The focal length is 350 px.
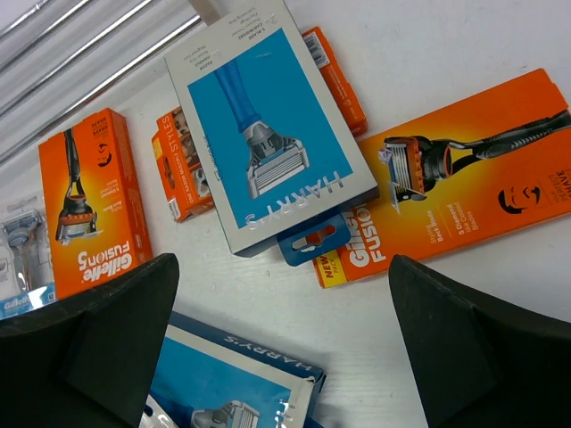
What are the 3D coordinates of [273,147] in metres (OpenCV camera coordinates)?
(-0.007, -0.047, 0.255)

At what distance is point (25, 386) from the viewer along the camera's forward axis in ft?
0.211

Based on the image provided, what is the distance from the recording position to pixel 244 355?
0.264m

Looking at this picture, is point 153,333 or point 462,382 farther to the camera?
point 153,333

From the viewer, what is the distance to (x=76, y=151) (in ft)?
1.193

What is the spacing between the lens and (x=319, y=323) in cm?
28.1

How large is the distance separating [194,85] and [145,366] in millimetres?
233

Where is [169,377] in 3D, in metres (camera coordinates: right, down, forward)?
(-0.091, 0.132, 0.279)

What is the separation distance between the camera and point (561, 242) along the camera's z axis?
23.9 cm

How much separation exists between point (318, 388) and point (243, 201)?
149 mm

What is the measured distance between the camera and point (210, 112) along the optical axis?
27.8 cm

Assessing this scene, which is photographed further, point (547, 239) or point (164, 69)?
point (164, 69)

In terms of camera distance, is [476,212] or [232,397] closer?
[476,212]

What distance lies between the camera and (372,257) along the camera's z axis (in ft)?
0.832

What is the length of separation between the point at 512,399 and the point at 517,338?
13mm

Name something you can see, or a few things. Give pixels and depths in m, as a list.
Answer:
- orange pack (464,178): 0.243 m
- blue box (268,125): 0.260 m

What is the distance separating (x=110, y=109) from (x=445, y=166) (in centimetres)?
32.5

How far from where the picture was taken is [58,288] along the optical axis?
1.118 feet
